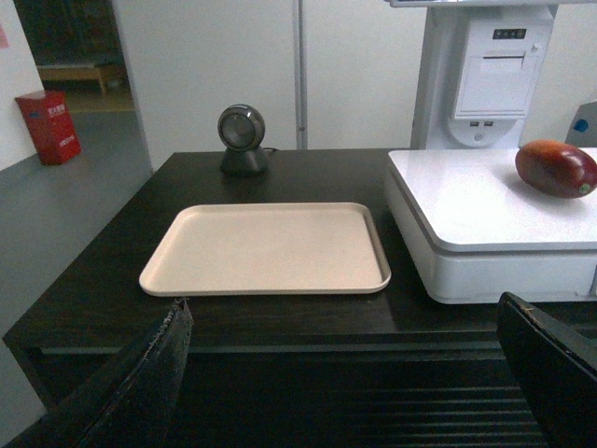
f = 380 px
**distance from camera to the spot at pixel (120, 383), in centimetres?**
7.1 centimetres.

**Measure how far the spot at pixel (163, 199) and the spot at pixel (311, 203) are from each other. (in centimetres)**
26.9 centimetres.

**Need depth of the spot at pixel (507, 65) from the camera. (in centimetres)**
57.2 centimetres.

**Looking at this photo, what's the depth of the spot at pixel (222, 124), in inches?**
28.6 inches.

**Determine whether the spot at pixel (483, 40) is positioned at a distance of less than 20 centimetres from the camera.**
No.

